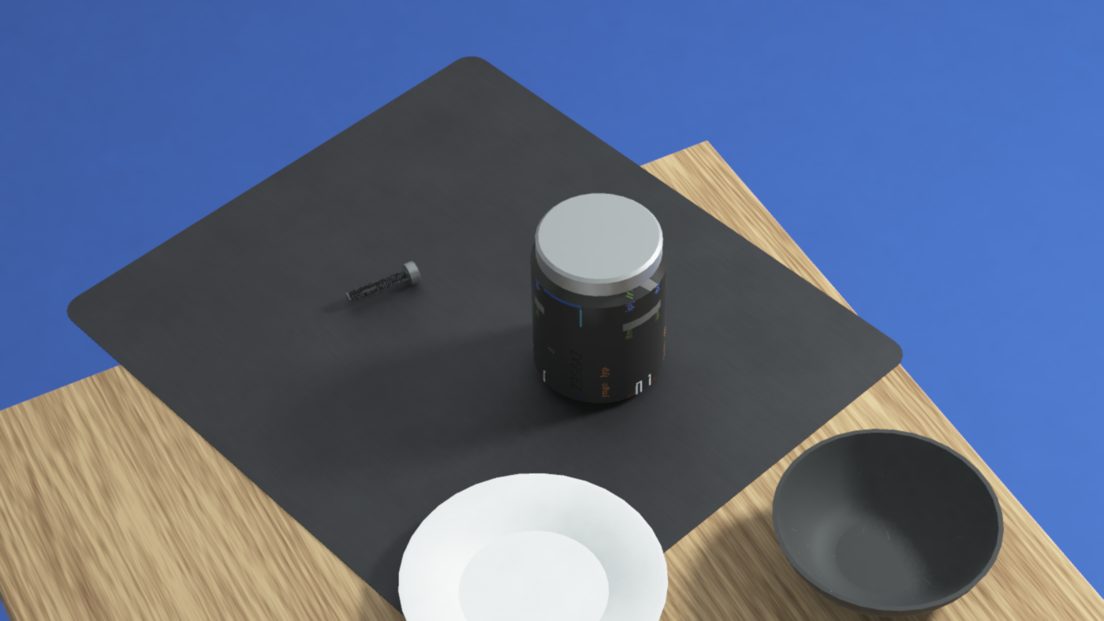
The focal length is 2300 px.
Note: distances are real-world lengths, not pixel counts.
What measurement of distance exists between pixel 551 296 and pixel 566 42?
1280 millimetres

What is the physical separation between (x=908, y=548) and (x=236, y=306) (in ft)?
1.56

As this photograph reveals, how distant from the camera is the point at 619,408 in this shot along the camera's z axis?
1.48 m

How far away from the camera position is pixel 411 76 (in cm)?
262.3

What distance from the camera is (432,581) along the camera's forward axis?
4.496 feet

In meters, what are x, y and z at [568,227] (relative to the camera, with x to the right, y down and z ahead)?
(0.011, -0.052, 1.427)

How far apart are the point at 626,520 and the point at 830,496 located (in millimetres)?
127

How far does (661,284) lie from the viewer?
142.6cm

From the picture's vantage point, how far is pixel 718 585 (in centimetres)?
138.0

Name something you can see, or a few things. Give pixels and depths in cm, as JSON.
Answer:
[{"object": "bowl", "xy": [887, 522], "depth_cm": 140.6}]

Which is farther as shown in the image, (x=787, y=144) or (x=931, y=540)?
(x=787, y=144)

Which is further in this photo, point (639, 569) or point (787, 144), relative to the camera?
point (787, 144)

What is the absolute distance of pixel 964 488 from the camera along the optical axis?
1.39m

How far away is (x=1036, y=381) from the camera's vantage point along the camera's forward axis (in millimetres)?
2293

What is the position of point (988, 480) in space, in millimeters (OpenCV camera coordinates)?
(272, 106, 1432)

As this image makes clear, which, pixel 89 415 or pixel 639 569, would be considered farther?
pixel 89 415

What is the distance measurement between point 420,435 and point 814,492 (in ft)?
0.83

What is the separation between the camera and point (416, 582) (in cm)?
136.7
